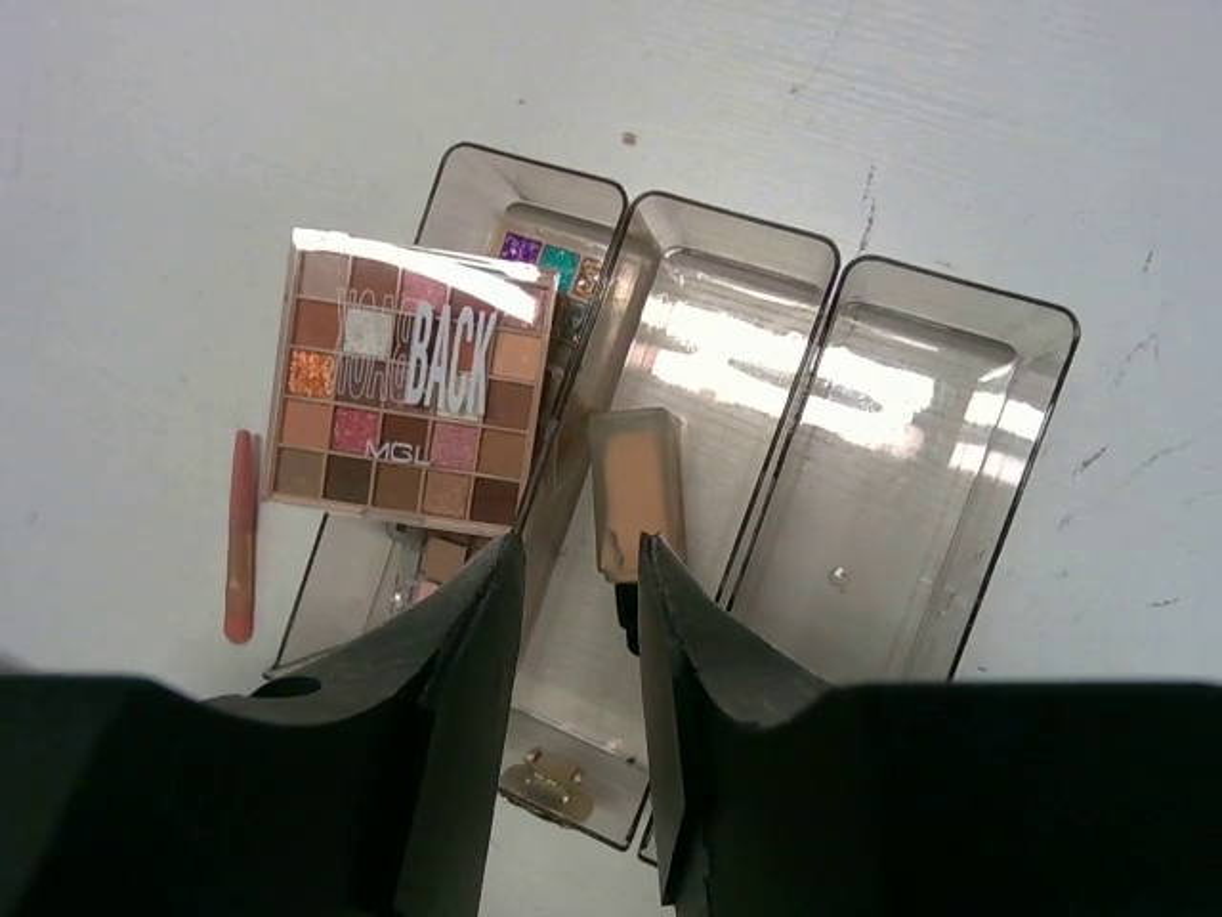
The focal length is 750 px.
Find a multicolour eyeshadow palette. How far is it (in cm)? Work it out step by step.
Position in the image: (413, 348)
Endpoints: (385, 517), (428, 251)
Size in the image = sqrt((428 - 385)^2 + (517 - 251)^2) = 269 px
Real size ≈ 10.4 cm
Depth = focal length * real size / size in the image = 750 * 10.4 / 269 = 29.0 cm
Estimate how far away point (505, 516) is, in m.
0.296
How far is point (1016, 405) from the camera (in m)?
0.298
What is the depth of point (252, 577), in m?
0.372
